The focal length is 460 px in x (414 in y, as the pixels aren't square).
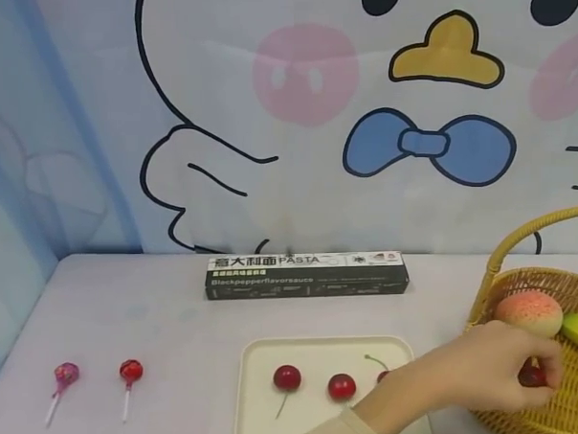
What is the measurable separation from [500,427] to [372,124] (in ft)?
1.352

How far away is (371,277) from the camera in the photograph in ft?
2.089

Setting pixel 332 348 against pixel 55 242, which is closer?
pixel 332 348

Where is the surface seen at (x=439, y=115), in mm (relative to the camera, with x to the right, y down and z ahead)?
(184, -135, 575)

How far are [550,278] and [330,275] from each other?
29.3 cm

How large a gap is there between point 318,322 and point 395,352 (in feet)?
0.373

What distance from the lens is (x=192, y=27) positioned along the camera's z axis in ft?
1.681

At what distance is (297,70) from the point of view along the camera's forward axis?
1.638ft

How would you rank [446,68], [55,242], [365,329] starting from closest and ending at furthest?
[446,68] → [365,329] → [55,242]

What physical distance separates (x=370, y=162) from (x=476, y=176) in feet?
0.457

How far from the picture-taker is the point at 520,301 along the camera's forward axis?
54.4 cm

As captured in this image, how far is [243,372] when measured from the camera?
21.70 inches

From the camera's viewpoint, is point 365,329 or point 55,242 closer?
point 365,329

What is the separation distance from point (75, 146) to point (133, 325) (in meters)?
0.262

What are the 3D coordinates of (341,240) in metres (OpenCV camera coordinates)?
(0.082, 0.041, 0.715)

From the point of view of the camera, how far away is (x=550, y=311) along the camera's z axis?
0.530m

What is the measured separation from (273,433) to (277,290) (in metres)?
0.214

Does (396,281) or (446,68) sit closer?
(446,68)

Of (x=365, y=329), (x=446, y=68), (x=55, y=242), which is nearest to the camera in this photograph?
(x=446, y=68)

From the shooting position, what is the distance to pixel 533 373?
1.332 feet

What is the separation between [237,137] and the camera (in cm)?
59.1

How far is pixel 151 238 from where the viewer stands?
700mm

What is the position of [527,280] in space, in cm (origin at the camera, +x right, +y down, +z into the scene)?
(31.7, 9.2, 58.9)
